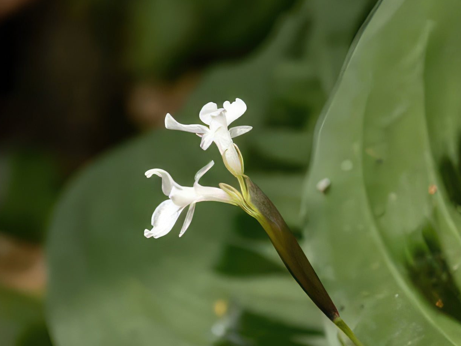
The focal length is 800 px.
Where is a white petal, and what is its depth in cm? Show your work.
Position in the image: (183, 127)
Endpoints: (164, 121), (207, 131)
Span in the image = sqrt((207 - 164)^2 + (131 - 121)^2) = 44 px
Physical span: about 1.2 cm
Distance from the camera = focal length * physical span / span in the image = 800 * 1.2 / 44 = 21.8 cm
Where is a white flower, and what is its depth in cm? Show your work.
Position in the image: (180, 202)
Endpoints: (143, 231), (214, 163)
Span in the image = sqrt((214 - 143)^2 + (231 - 163)^2) = 98 px
Physical span: about 2.6 cm
Distance from the camera = focal length * physical span / span in the image = 800 * 2.6 / 98 = 21.2 cm
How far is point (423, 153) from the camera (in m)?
0.256
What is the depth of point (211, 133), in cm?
21.4
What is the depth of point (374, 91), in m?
0.256
